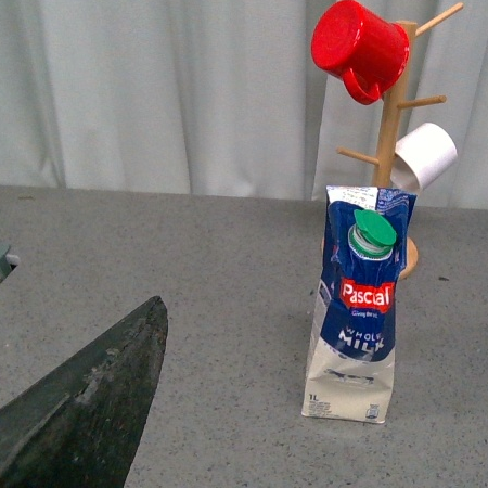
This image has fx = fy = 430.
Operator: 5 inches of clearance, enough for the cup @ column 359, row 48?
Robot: yes
